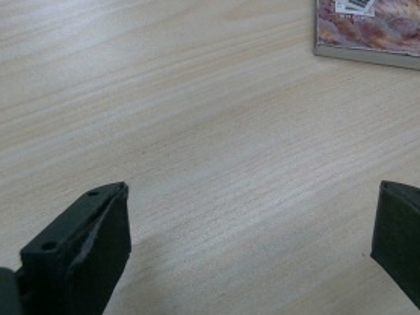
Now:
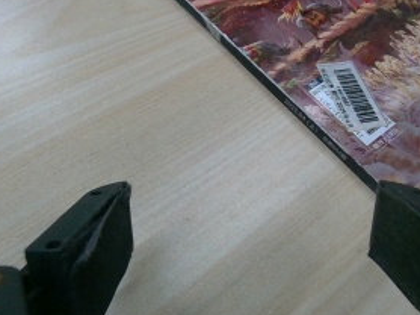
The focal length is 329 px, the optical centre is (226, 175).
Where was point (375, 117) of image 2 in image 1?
moved
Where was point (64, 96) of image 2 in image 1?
[271, 58]
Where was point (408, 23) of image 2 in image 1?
out of view
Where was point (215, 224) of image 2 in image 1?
hidden
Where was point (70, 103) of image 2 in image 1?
[277, 66]
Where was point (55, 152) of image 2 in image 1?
[268, 106]
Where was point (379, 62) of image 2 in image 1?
out of view
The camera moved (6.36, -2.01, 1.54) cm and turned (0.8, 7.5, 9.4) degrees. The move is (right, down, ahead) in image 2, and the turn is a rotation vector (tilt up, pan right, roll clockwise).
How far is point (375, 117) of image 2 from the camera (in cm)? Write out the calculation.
Same point in image 1: it moved, so can't triangulate
Estimated depth: about 14.5 cm
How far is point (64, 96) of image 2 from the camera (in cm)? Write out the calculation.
Same point in image 1: (271, 58)
Lens distortion: small
Corrected for the turn = (271, 58) rotated by (-0.8, -7.5, -9.4) degrees = (209, 62)
Shift in x = 209 - 64 = 145 px
Pixels from centre = 209 - 226 = -17 px
Depth = (focal length * move right - pixels from centre * move ahead) / shift = (329 * 6.36 - (-17) * 1.54) / 145 = (2092.44 - (-26.18)) / 145 = 2118.62 / 145 = 14.6 cm
